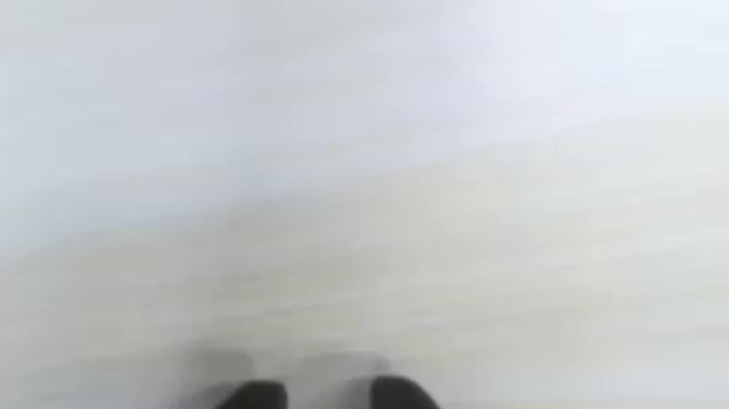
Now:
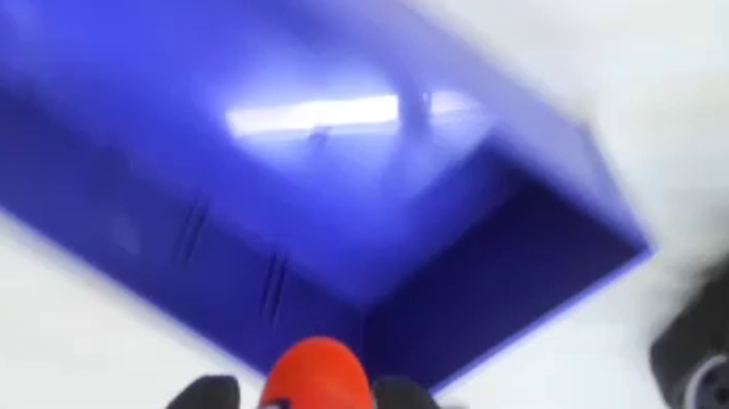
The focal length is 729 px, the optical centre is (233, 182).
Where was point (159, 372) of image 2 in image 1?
out of view
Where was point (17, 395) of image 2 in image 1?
out of view
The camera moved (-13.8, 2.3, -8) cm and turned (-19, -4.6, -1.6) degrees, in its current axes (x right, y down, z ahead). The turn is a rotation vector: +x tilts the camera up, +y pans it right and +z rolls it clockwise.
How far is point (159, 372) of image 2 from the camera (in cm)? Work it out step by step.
Match in image 1: out of view, so can't triangulate
Depth: about 33.3 cm
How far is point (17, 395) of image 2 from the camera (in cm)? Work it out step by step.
Match in image 1: out of view, so can't triangulate
Depth: about 35.6 cm
